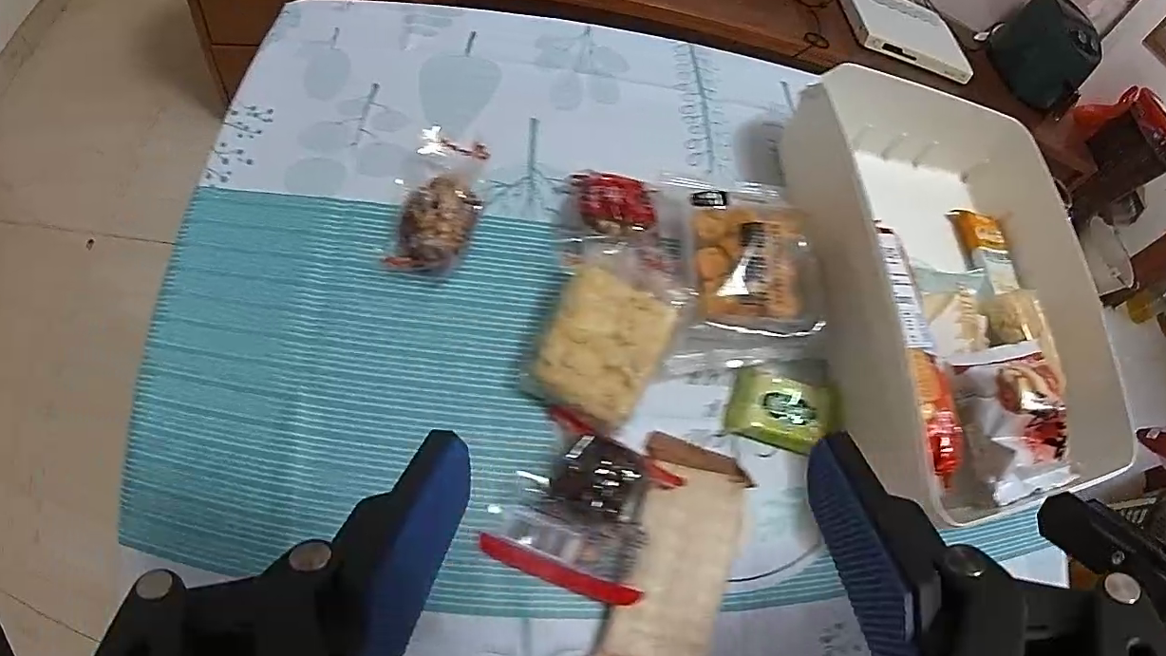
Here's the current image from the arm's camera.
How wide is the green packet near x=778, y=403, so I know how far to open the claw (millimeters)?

43 mm

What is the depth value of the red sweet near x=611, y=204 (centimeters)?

33.7 cm

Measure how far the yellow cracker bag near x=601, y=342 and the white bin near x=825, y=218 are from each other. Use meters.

0.167 m

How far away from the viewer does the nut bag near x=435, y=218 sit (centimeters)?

31.0 cm

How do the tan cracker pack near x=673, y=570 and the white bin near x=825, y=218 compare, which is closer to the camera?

The tan cracker pack

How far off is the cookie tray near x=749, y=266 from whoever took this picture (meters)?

0.343 m

